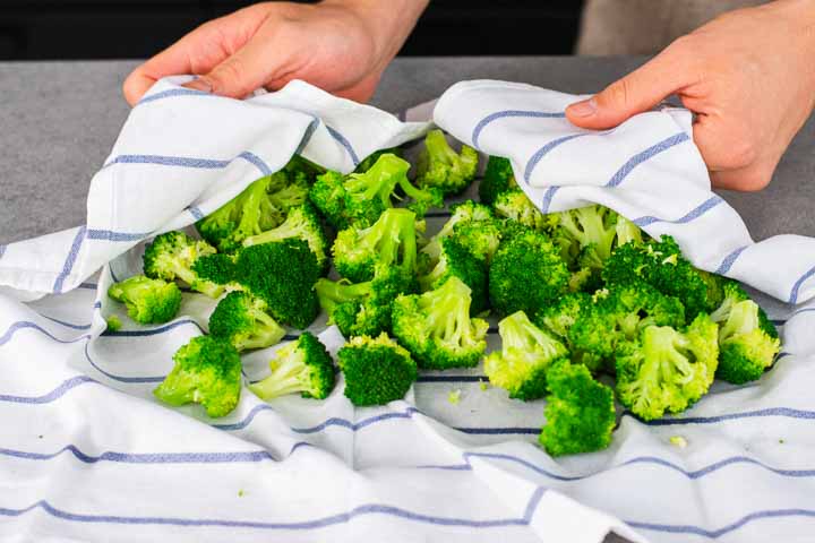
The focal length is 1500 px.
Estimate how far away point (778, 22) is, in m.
0.77
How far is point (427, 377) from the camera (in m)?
0.69
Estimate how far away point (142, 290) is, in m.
0.72
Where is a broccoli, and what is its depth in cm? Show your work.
Location: (368, 194)
Endpoints: (311, 201), (439, 191)
Size in the image = sqrt((439 - 311)^2 + (201 - 191)^2) = 128 px
Physical size ≈ 6.5 cm
Depth = focal length * physical size / size in the image = 1500 * 6.5 / 128 = 76.2 cm
